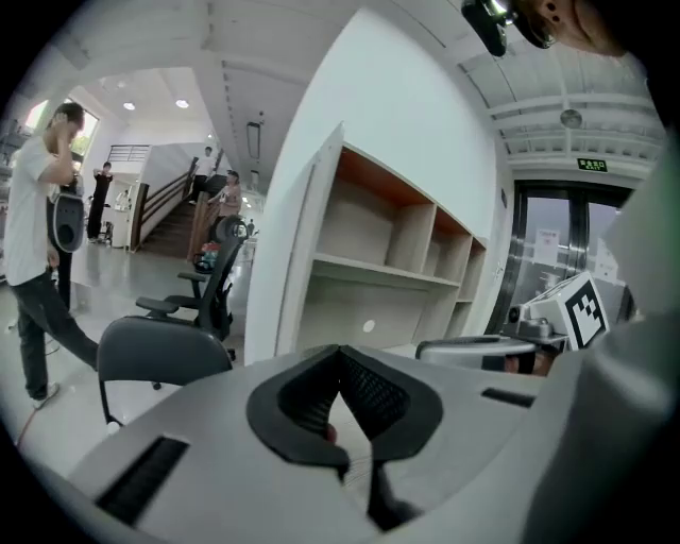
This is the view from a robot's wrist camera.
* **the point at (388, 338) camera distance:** 63cm.
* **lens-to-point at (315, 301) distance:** 45cm.
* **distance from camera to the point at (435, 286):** 66cm.
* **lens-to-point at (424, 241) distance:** 41cm.
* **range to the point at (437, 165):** 54cm.
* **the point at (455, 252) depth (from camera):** 59cm.
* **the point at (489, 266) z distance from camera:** 113cm.
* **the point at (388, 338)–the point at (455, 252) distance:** 46cm.
